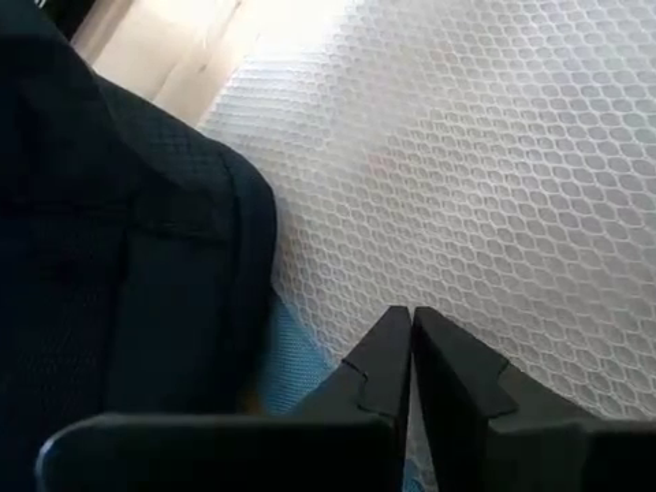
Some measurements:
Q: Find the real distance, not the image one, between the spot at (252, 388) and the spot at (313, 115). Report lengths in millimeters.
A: 87 mm.
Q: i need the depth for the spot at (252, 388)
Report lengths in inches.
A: 5.2 in.
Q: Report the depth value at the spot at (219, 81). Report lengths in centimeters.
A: 18.2 cm.
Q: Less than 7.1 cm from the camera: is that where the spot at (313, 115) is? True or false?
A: False.
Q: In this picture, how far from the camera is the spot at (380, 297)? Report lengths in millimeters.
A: 114 mm.
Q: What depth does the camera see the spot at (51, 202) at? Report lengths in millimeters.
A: 114 mm.
